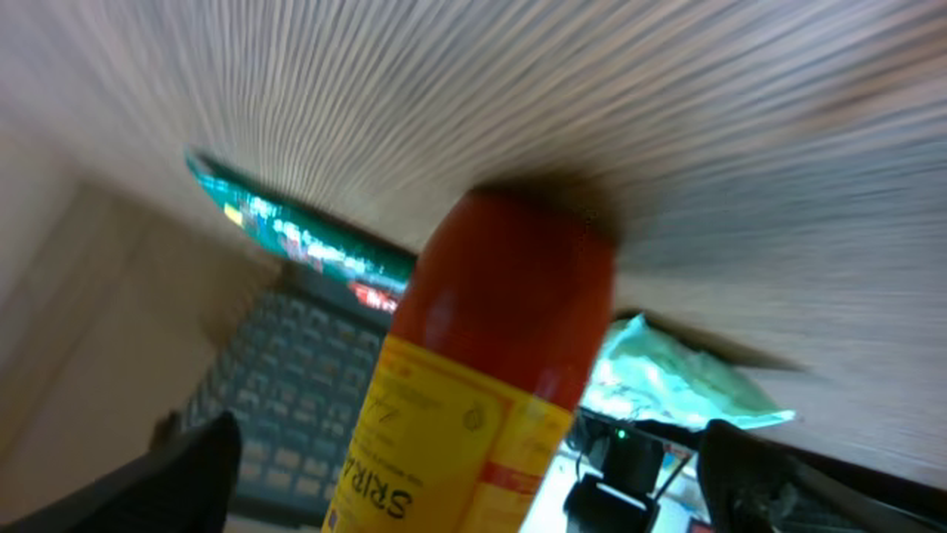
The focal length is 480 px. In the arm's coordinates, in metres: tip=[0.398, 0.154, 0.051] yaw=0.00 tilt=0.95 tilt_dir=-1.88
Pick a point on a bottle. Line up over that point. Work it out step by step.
Bottle: at (505, 310)
Spot straight below the gripper: (578, 174)
Offset right in the picture ≈ -0.003 m
Offset up in the picture ≈ -0.016 m
Picture right, in the arm's axes = (cos(yaw), sin(yaw)) = (cos(0.00), sin(0.00)) = (1.000, 0.000)
Picture up, in the arm's axes = (-sin(yaw), cos(yaw)) = (0.000, 1.000)
Move = offset right × picture right + offset up × picture up = -0.003 × (1.000, 0.000) + (-0.016) × (0.000, 1.000) = (-0.003, -0.016) m
Target = tip + move = (0.398, 0.154) + (-0.003, -0.016) = (0.395, 0.138) m
Distance to move = √((-0.003)² + (-0.016)²) = 0.016 m
Lined up before the move (within 0.02 m)? 0.016 < 0.02, so yes
